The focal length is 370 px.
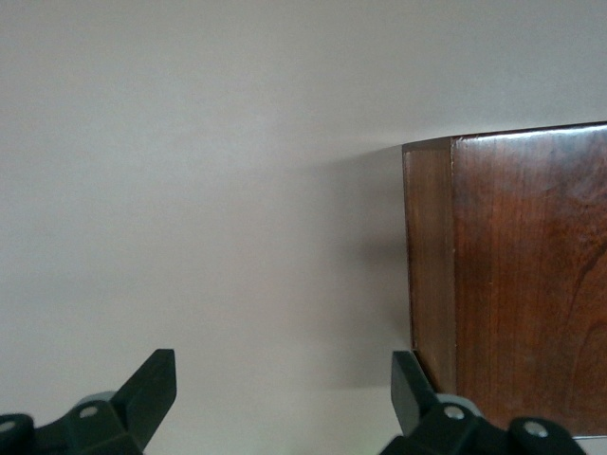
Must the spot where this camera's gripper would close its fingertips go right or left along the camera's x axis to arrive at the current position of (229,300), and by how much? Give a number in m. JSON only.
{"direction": "left", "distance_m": 0.119}

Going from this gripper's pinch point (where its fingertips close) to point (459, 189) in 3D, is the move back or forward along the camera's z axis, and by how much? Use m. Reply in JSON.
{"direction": "forward", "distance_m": 0.199}

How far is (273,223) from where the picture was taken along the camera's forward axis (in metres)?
0.590

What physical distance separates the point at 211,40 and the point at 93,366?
58.5 centimetres

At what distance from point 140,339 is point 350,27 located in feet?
1.997

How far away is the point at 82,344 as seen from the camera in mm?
640

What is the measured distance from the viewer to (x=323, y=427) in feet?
2.155

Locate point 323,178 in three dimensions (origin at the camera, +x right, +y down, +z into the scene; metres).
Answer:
(0.027, -0.083, 0.574)

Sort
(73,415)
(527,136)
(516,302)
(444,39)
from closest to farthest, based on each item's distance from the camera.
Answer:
(73,415) → (527,136) → (516,302) → (444,39)

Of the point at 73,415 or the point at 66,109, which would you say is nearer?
the point at 73,415

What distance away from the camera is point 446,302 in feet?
1.358

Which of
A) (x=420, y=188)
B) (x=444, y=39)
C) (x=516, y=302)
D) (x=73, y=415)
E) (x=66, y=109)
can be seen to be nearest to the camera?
(x=73, y=415)

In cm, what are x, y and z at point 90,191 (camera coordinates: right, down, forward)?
(-34.9, -6.4, 59.0)

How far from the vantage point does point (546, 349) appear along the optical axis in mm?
390

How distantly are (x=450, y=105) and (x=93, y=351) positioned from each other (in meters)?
0.718

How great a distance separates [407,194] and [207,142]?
318 mm

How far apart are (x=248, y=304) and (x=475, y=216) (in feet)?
1.280

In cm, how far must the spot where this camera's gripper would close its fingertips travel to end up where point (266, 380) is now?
52.1

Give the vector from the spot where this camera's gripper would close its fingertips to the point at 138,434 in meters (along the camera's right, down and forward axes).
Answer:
(-0.048, 0.009, -0.036)

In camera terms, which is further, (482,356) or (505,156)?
(482,356)

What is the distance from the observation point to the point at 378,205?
579 mm

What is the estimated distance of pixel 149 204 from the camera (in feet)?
1.938

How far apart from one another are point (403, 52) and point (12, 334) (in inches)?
31.45

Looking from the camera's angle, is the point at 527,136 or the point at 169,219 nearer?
the point at 527,136

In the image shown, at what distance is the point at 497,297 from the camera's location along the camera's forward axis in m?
0.381

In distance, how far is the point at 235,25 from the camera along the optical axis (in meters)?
0.535

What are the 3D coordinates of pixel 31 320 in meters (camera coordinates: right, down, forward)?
(-0.478, 0.155, 0.634)
